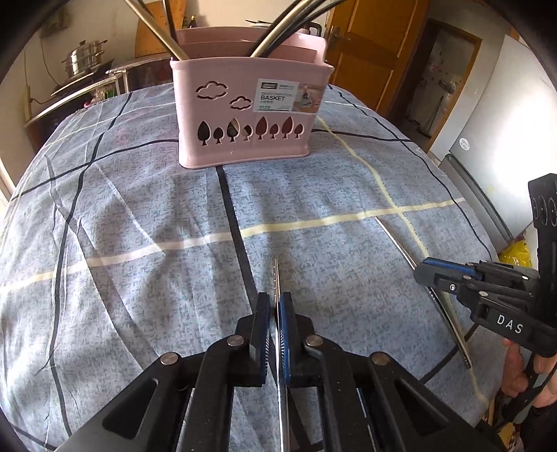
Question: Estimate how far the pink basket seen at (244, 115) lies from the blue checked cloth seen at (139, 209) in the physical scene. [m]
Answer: Approximately 0.123m.

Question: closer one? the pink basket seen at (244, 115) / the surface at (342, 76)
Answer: The pink basket seen at (244, 115) is in front.

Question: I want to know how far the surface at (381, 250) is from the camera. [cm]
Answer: Roughly 16.8cm.

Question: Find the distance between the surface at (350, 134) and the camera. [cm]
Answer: I'd say 28.3cm.

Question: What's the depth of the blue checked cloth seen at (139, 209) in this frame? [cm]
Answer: The blue checked cloth seen at (139, 209) sits about 15.2cm away.

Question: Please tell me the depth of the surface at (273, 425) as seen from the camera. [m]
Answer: About 0.090m.

